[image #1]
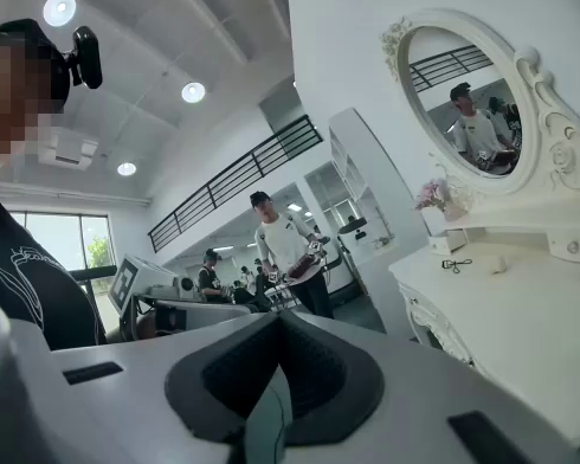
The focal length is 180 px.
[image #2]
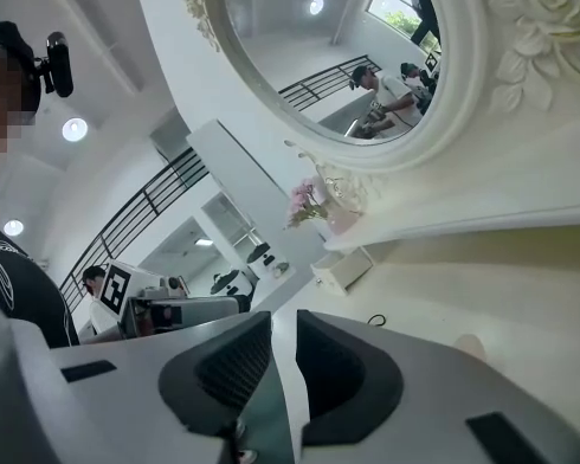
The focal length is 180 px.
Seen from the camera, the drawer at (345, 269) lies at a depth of 0.40 m.
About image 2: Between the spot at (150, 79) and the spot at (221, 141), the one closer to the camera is the spot at (221, 141).
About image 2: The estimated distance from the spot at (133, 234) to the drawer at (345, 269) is 4.26 m.
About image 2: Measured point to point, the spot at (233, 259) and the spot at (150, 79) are 4.84 m apart.
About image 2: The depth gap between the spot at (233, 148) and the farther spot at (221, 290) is 1.22 m.
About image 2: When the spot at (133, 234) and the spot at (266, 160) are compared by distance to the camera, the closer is the spot at (266, 160).
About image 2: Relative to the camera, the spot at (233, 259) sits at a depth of 3.06 m.
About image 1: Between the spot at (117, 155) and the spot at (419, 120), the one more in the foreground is the spot at (419, 120).
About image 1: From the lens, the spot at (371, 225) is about 2.08 m away.
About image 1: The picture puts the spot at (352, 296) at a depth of 2.65 m.
